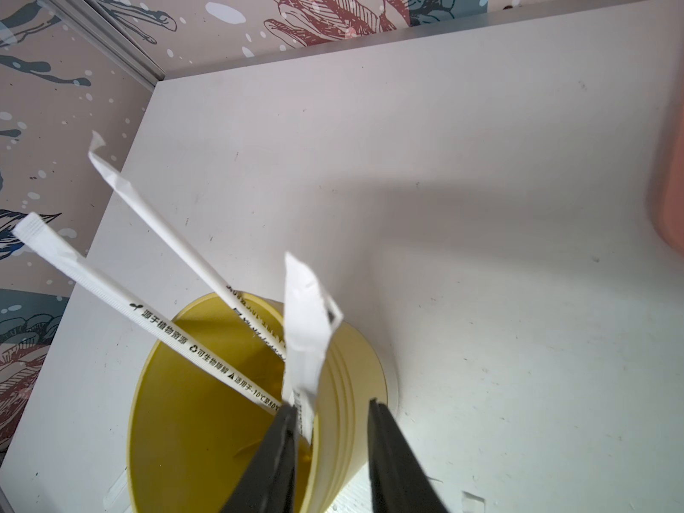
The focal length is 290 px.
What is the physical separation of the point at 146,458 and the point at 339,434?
10.8 cm

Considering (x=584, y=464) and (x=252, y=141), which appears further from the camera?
(x=252, y=141)

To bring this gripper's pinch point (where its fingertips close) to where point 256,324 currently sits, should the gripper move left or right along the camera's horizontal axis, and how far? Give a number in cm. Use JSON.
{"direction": "left", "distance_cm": 4.0}

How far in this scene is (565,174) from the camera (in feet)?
0.800

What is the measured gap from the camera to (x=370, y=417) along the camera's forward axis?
0.089 meters

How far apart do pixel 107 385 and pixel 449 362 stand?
0.459 metres

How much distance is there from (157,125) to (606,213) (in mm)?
648

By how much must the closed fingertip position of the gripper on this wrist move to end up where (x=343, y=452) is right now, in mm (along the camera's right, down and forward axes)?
(4, 31, 32)

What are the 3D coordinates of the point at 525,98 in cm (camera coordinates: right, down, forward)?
(16.8, -13.5, 27.1)

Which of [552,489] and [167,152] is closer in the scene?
[552,489]

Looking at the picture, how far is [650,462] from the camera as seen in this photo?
0.187 meters

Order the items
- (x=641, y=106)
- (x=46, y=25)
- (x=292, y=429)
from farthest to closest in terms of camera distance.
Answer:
(x=46, y=25) > (x=641, y=106) > (x=292, y=429)

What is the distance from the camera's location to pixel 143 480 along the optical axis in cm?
14.2

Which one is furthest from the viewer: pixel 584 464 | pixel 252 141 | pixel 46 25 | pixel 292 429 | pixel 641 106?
pixel 46 25

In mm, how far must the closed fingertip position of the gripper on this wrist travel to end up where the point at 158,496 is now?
120

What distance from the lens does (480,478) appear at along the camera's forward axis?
0.706 feet

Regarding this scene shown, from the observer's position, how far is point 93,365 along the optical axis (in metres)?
0.417

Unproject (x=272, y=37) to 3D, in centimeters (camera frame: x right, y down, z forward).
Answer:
(-11.2, -32.4, 44.9)

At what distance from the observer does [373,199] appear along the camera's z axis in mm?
306

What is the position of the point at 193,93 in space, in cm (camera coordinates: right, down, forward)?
(-26.4, -26.8, 49.4)

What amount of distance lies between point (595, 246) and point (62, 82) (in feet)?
2.574

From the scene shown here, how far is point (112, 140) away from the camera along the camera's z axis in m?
0.563

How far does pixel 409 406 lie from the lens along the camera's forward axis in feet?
0.801

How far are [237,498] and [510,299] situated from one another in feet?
0.773

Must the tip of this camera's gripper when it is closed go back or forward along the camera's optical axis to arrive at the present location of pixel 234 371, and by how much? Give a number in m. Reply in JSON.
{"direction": "forward", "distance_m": 0.077}
